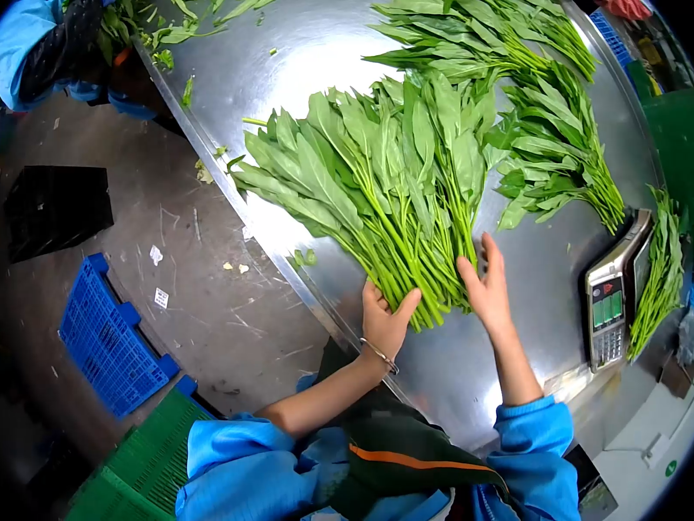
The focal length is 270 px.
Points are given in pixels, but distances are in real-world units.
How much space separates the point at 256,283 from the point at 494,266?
1.13 metres

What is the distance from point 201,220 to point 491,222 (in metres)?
1.27

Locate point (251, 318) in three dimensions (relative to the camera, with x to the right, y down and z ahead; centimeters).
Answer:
(-49.0, 30.4, 130.4)

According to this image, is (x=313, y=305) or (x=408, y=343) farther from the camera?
(x=408, y=343)

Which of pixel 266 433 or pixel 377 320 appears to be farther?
pixel 377 320

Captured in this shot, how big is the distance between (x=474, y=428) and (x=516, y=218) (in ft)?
1.71

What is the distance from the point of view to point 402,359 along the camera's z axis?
0.47 m

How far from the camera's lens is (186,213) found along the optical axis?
1.19 meters

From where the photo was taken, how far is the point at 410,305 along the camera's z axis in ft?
1.14

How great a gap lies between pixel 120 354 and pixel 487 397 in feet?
6.79

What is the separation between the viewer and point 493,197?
408 millimetres

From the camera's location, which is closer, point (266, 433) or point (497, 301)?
point (266, 433)

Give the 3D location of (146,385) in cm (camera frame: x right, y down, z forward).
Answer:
(-138.4, 89.1, 132.7)

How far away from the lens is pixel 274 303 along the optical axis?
127.4 centimetres

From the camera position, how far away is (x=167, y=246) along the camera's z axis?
123.7 centimetres

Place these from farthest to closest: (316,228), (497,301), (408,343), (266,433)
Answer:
(408,343) > (316,228) > (497,301) > (266,433)

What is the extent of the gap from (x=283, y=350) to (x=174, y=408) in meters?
0.82

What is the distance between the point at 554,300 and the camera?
44.8cm

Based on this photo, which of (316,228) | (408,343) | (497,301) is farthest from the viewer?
(408,343)

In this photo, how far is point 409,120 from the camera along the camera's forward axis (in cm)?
33.2

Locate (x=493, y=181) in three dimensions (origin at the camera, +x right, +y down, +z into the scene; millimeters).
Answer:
(258, -137, 404)

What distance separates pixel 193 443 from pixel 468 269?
1.303 ft

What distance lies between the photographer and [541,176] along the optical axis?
0.38 meters
